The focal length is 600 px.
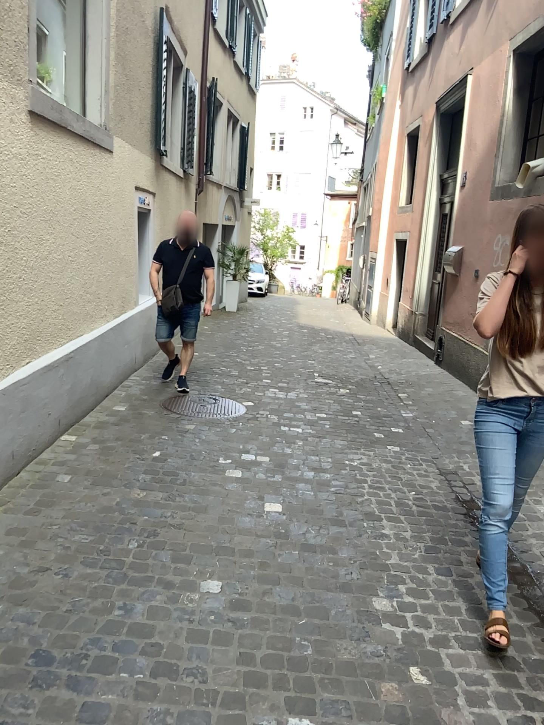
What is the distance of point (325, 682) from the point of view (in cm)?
199

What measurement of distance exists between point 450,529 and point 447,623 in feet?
2.77

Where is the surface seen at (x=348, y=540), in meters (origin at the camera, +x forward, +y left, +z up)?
(2.95, -0.38, -0.91)

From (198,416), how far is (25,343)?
1675 millimetres

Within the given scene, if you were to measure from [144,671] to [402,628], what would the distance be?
98cm

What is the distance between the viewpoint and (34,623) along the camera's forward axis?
2104mm

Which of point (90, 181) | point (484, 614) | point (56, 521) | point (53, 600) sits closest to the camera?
point (53, 600)

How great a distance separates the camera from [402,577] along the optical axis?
266 centimetres

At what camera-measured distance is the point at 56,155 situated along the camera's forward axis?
146 inches

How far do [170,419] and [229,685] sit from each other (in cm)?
278

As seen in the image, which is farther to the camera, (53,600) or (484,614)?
(484,614)

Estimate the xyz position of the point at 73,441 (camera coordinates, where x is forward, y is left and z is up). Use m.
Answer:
(3.84, 1.26, -0.56)

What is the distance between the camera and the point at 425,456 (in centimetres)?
430

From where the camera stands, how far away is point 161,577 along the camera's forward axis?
97.2 inches

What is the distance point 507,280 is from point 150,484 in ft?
7.05

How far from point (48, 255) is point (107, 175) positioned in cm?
158

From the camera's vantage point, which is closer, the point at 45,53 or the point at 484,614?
the point at 484,614

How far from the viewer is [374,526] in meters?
3.13

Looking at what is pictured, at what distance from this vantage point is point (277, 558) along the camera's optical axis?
272 cm

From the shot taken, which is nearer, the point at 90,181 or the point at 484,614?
the point at 484,614

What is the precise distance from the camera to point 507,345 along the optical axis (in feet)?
7.83

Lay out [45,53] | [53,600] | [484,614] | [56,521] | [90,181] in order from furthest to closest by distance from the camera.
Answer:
[90,181]
[45,53]
[56,521]
[484,614]
[53,600]

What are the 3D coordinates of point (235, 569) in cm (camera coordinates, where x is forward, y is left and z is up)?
(259, 15, -92)
